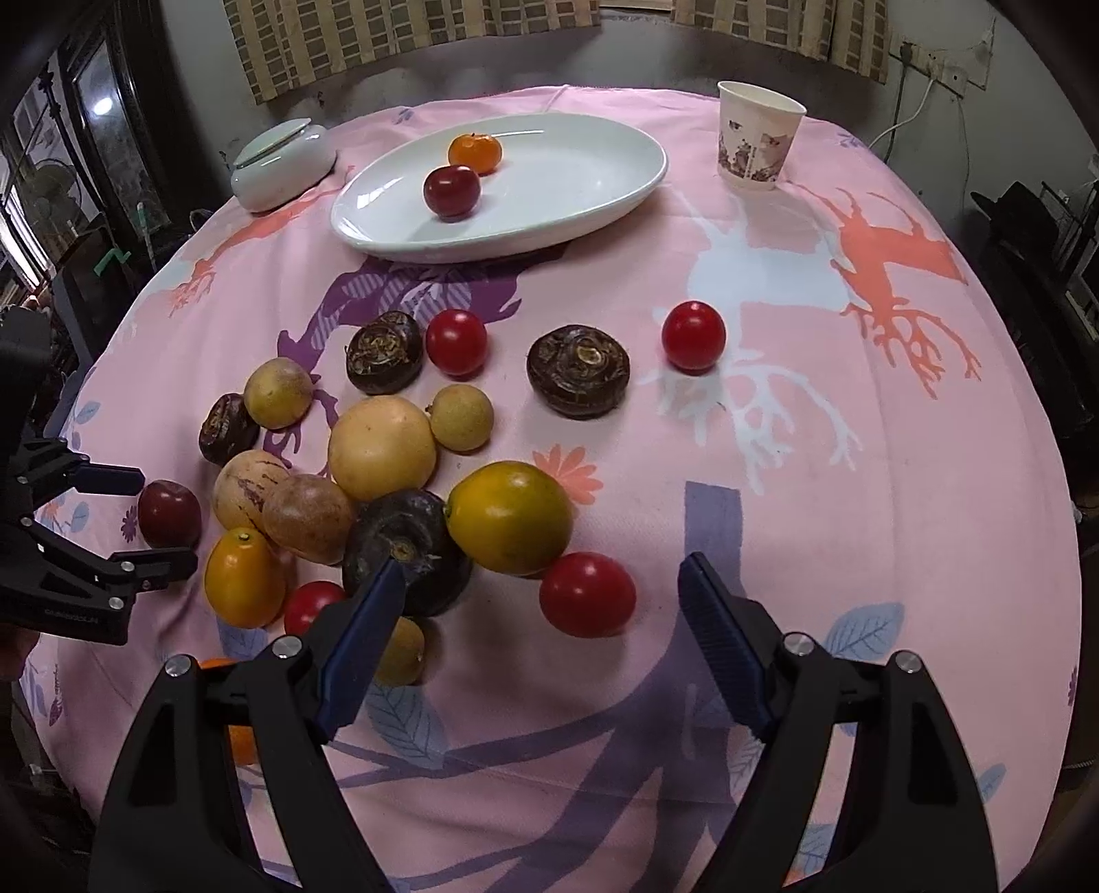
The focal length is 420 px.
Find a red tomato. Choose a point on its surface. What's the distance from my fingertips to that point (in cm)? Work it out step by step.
Where the fingertips would meet: at (547, 565), depth ≈ 12.9 cm
Red tomato: at (585, 593), depth ≈ 12.6 cm
Ahead = object depth − fingertip depth = 12.6 − 12.9 = -0.3 cm
Right of the fingertips ≈ 1.2 cm
Down from the fingertips ≈ 0.9 cm
Straight-line distance = √(ahead² + right² + down²) = √((-0.3)² + 1.2² + 0.9²) = 1.5 cm
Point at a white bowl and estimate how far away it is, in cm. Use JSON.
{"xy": [292, 156], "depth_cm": 32.6}
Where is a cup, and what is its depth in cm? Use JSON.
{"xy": [761, 119], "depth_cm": 20.6}
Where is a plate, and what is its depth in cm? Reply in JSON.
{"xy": [570, 175], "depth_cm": 28.6}
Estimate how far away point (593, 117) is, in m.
0.298
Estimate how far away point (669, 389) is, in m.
0.184
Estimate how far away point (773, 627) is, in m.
0.078
